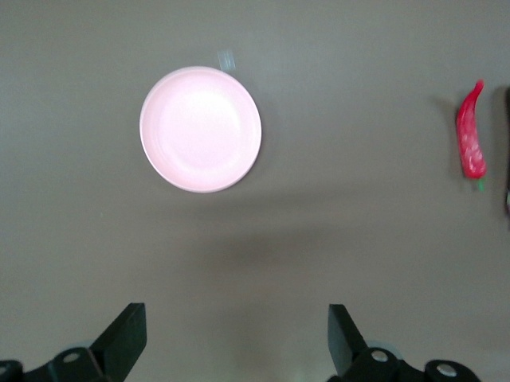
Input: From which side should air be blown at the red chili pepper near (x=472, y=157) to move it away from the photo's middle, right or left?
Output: Left.
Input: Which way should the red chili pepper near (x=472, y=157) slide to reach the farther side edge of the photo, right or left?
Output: Left.
